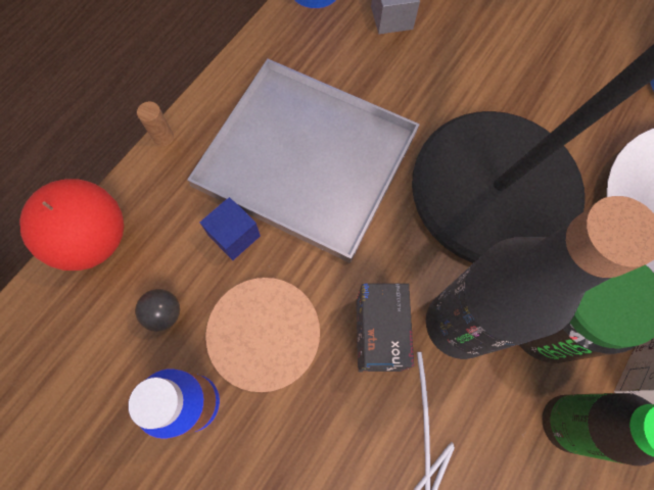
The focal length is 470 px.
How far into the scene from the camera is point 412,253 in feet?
1.397

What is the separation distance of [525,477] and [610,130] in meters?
0.336

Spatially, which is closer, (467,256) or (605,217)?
(605,217)

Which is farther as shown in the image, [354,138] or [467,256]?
[354,138]

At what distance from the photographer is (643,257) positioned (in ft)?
0.604

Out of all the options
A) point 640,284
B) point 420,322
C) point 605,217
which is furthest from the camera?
point 420,322

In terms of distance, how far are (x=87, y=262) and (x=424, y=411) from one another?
11.63 inches

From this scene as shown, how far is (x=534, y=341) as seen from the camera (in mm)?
367

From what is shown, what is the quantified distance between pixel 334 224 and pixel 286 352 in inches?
4.79

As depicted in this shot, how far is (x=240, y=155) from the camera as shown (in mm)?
451

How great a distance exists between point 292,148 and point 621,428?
33.8 centimetres

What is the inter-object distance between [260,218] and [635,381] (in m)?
0.335

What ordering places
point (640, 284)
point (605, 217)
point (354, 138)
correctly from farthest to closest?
point (354, 138) > point (640, 284) > point (605, 217)

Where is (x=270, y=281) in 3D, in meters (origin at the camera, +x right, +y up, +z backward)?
(-0.049, -0.032, -0.412)

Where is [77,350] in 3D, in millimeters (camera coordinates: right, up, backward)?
(-208, -88, -395)

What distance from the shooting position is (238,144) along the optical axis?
1.493 ft

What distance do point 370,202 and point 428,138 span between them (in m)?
0.084

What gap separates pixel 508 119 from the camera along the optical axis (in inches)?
17.74

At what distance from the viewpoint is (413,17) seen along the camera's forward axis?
1.606ft

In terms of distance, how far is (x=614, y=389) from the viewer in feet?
1.283

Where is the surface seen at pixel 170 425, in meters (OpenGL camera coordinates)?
(-0.101, -0.116, -0.304)

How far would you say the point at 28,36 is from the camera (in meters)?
1.489

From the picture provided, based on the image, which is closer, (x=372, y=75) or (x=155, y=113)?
(x=155, y=113)
